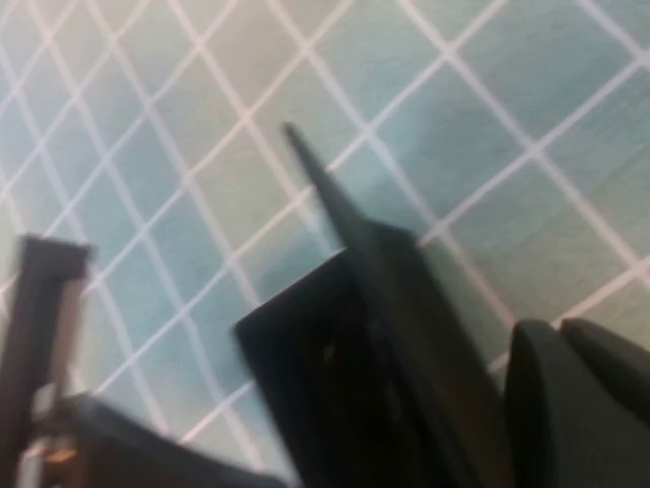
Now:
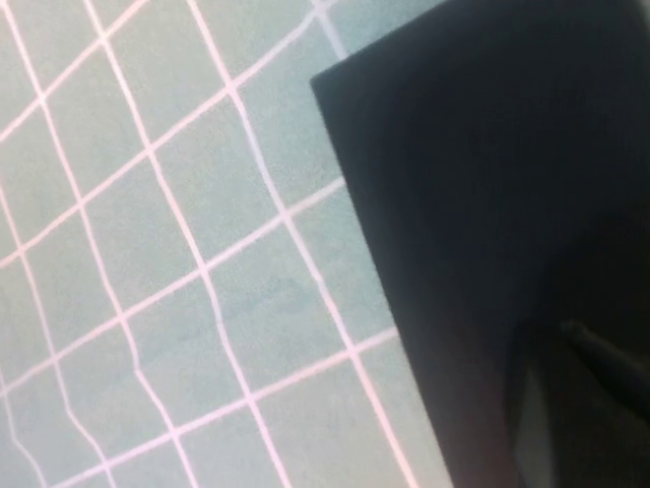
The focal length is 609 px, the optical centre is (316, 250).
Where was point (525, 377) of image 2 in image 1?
on the gripper
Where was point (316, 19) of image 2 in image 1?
[233, 262]
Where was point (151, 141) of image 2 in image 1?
[131, 352]
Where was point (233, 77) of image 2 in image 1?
[183, 303]
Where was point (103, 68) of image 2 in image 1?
[99, 299]
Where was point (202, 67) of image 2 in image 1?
[163, 296]
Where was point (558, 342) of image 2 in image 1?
on the gripper
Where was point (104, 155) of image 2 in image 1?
[99, 363]
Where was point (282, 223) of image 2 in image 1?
[221, 410]
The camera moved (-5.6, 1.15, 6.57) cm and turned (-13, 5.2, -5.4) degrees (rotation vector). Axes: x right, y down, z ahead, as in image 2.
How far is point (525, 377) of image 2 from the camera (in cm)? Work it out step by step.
Match in image 1: it moves with the camera, so can't triangulate
Depth ≈ 10.9 cm
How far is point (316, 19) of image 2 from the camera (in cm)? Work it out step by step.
Match in image 1: (233, 262)
Lens distortion: small
Without the rotation = (233, 262) rotated by (13, -5.2, 5.4) degrees = (179, 110)
Shift in x = 179 - 316 = -137 px
Pixels from centre = 179 - 316 = -137 px
Depth = (focal length · move right - pixels from centre · move ahead) / shift = (609 · (-5.6) - (-137) · 6.57) / (-137) = (-3410.4 - (-900.09)) / (-137) = -2510.31 / (-137) = 18.3 cm
